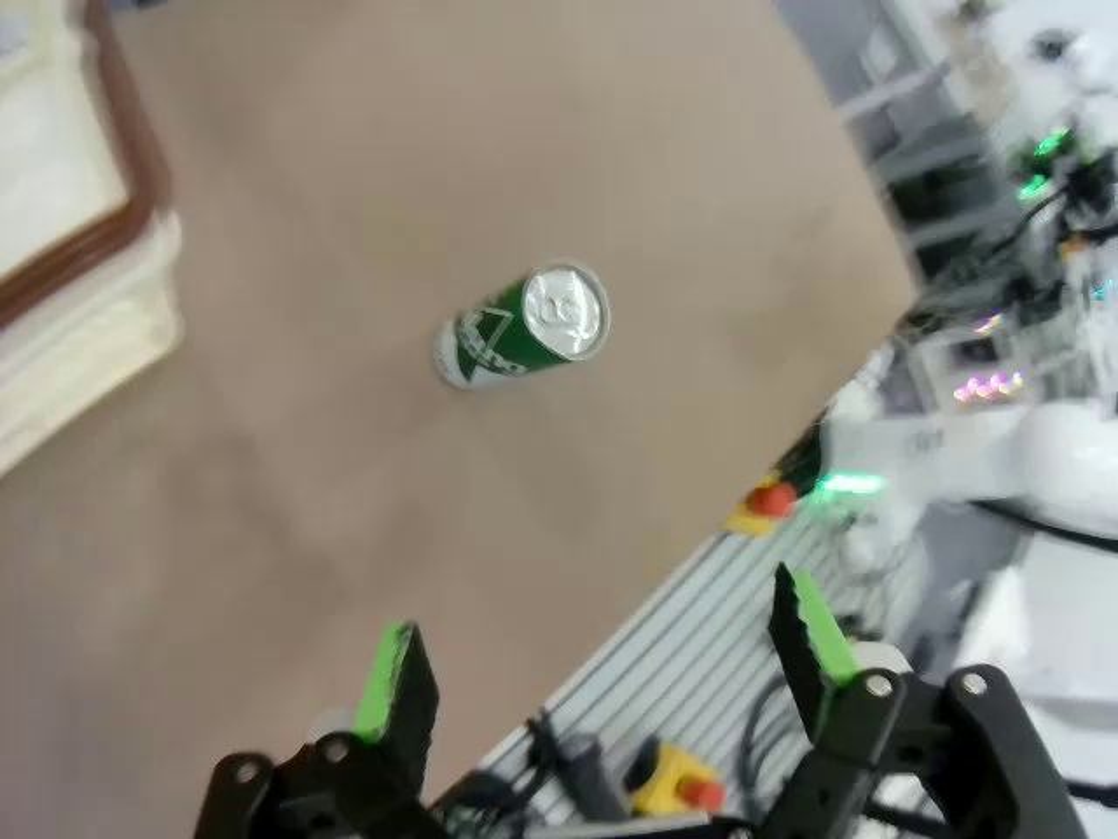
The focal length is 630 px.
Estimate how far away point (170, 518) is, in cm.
32.1
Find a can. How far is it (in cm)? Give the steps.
Pixel: (545, 322)
Opposite edges: (509, 287), (532, 372)
Span in the image = √((532 - 509)² + (372 - 287)²) = 88 px
Actual span ≈ 4.6 cm
Depth = focal length · actual span / span in the image = 630 · 4.6 / 88 = 32.9 cm
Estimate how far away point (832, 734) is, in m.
0.078
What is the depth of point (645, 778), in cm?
62.6
